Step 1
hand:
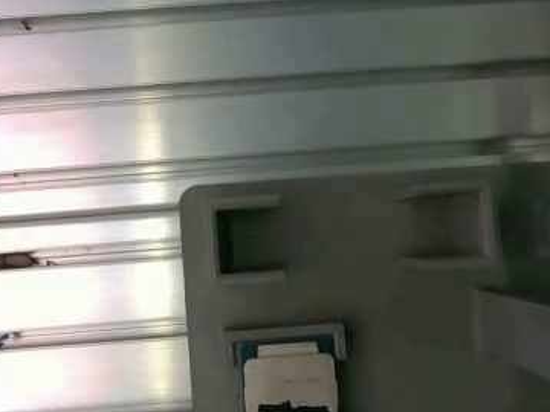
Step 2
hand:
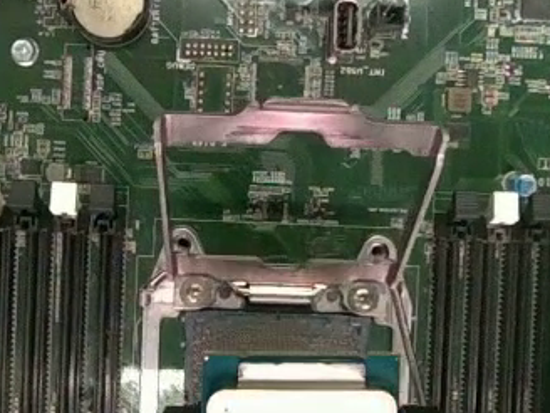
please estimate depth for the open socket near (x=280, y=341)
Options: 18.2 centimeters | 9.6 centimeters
18.2 centimeters
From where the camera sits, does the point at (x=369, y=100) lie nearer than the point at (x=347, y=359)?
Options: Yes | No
No
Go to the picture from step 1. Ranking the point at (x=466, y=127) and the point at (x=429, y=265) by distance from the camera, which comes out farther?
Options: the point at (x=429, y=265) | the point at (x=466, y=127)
the point at (x=466, y=127)
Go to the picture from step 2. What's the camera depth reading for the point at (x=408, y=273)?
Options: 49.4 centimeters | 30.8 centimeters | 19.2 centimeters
19.2 centimeters
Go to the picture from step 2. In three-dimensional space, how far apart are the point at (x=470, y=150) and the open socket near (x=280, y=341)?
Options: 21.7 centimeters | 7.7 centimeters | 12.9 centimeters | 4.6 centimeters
7.7 centimeters
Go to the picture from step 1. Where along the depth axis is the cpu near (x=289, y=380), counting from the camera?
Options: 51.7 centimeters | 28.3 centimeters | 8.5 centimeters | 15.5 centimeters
28.3 centimeters
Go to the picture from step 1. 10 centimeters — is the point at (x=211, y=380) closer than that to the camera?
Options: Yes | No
No
